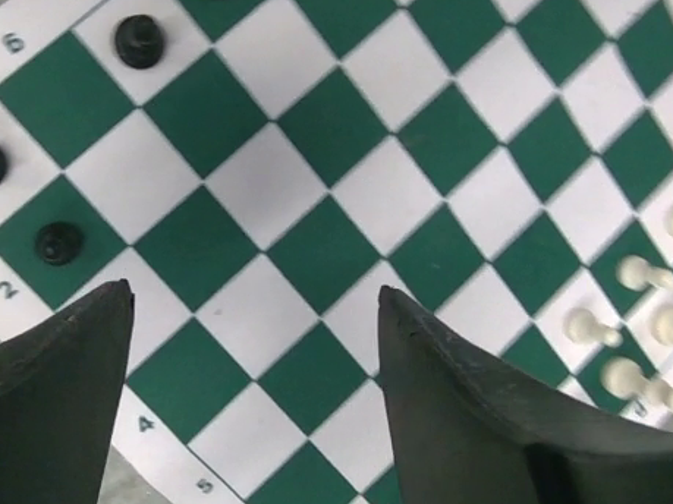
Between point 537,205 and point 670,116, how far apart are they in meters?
0.085

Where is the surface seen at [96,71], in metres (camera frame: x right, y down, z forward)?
(-0.089, -0.067, 0.224)

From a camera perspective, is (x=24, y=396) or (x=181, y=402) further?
(x=181, y=402)

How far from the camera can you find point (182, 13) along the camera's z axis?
0.232 m

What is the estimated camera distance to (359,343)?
274 millimetres

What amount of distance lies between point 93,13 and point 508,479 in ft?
0.712

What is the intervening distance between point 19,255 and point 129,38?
0.291ft

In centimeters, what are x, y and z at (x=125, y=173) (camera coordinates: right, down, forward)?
(-8.0, -3.0, 23.2)

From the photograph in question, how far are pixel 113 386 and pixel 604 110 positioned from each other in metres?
0.260

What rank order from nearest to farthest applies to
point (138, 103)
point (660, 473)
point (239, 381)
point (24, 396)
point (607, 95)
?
1. point (660, 473)
2. point (24, 396)
3. point (138, 103)
4. point (239, 381)
5. point (607, 95)

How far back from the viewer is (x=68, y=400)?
0.103 m

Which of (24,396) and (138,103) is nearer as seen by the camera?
(24,396)

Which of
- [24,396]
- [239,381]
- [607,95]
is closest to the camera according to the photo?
[24,396]

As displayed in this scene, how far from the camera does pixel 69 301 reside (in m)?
0.231

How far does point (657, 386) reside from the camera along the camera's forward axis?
33.1 centimetres

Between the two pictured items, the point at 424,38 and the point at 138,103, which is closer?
the point at 138,103

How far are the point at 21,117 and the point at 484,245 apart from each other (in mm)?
198

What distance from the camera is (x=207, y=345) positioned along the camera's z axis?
25.1 centimetres

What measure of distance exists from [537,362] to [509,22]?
15.5 cm

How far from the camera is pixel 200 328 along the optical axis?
250mm

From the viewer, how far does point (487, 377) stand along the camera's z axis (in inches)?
3.71

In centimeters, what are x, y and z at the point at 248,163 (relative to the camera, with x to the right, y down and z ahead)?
(-3.5, -3.5, 24.8)

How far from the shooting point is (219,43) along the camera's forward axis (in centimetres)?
23.8
